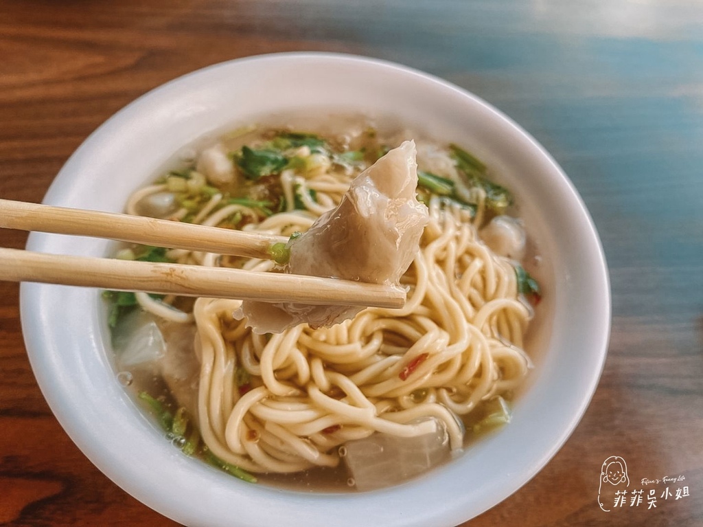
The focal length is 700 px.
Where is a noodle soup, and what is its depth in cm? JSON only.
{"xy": [347, 366], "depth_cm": 22.2}
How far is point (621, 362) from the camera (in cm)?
23.2
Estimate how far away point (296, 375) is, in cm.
21.7
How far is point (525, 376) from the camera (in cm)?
21.9
